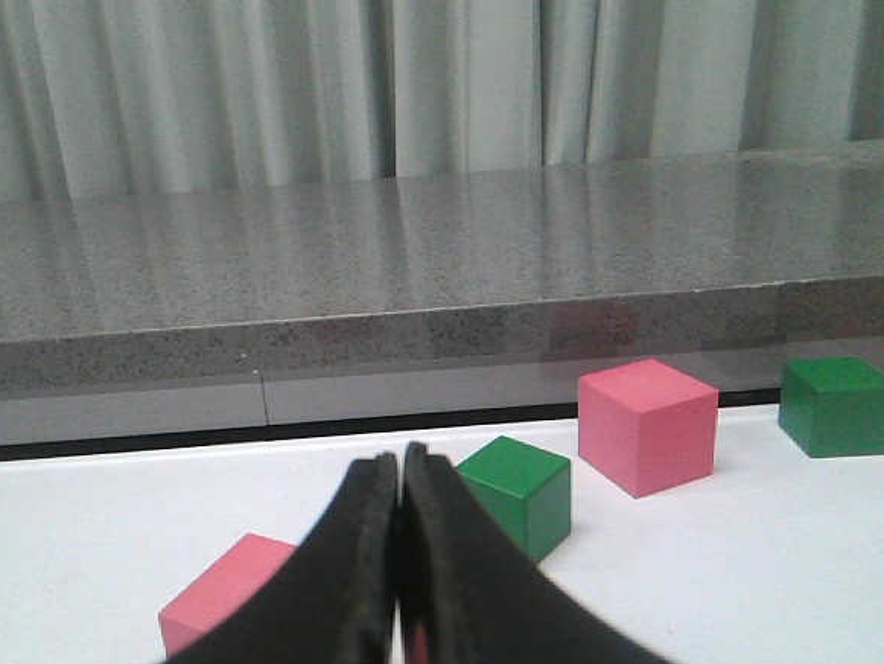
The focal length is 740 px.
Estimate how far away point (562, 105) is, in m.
1.09
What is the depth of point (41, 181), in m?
1.20
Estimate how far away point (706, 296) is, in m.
0.52
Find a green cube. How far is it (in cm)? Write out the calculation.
Location: (519, 491)
Endpoints: (489, 442), (570, 533)
Apparent size = sqrt((570 - 489)^2 + (533 - 442)^2) = 122 px
Physical size ≈ 6.7 cm
Distance = focal length * physical size / apparent size = 740 * 6.7 / 122 = 40.6 cm
